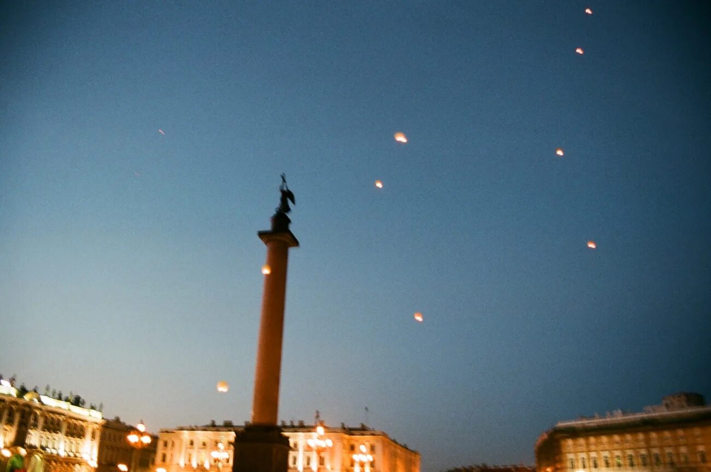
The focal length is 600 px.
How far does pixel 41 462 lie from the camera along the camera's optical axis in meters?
67.2

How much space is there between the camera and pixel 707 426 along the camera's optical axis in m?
62.4

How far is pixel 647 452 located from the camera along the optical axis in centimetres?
6719

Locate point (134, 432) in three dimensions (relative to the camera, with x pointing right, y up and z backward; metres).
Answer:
(-9.07, -8.04, -24.66)

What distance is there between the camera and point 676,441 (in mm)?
65000

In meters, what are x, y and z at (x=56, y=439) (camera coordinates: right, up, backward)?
(-37.04, -25.13, -74.38)

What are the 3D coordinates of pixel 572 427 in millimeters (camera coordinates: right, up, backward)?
(27884, -24517, -77125)

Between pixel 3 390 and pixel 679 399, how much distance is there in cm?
8100

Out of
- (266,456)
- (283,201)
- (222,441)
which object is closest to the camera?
(266,456)

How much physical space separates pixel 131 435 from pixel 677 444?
61.8m

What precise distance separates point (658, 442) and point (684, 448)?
314cm

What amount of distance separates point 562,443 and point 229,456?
42090 mm

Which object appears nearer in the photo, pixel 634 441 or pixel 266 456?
pixel 266 456

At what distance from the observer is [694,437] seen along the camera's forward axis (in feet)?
208

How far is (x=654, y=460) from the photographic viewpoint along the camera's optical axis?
66.4 meters

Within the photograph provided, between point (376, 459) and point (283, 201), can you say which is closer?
point (283, 201)

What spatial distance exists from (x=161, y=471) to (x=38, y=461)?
1928 inches

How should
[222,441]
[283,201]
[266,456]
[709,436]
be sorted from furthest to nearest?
1. [222,441]
2. [709,436]
3. [283,201]
4. [266,456]

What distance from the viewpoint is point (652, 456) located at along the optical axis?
6662cm

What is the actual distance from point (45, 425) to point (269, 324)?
197 feet

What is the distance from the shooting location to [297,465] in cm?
7844

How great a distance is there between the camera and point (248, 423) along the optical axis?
2848 centimetres
